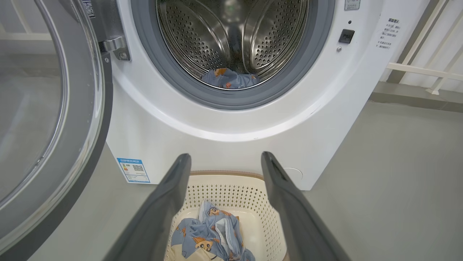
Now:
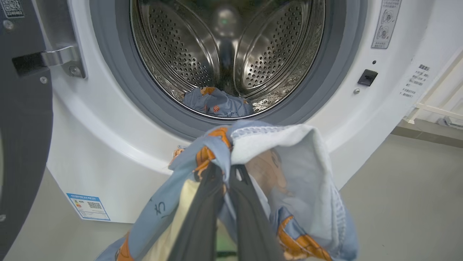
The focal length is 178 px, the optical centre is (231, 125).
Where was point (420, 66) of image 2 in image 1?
[389, 19]
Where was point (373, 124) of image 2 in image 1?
[359, 77]
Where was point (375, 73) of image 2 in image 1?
[352, 31]
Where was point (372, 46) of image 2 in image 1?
[345, 9]
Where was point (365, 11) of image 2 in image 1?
out of view
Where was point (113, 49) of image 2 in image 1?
[148, 37]
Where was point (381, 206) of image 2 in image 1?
[397, 170]
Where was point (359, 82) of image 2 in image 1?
[340, 41]
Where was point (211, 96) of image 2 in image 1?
[223, 77]
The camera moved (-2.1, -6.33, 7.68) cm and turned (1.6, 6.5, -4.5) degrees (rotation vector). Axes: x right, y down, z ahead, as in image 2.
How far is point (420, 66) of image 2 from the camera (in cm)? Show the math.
Same point in image 1: (389, 19)
Lens distortion: too large to triangulate
Depth ≈ 22.8 cm
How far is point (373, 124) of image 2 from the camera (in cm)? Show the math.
Same point in image 1: (359, 77)
Lens distortion: small
Without the rotation = (359, 77) rotated by (-1.6, -6.5, 4.5) degrees = (333, 94)
Parallax in x = 333 - 373 = -40 px
Pixels from centre = 333 - 231 = 102 px
Depth = (focal length × move right - pixels from centre × move ahead) / parallax = (178 × (-2.1) - 102 × 7.68) / (-40) = (-373.8 - 783.36) / (-40) = -1157.16 / (-40) = 28.9 cm
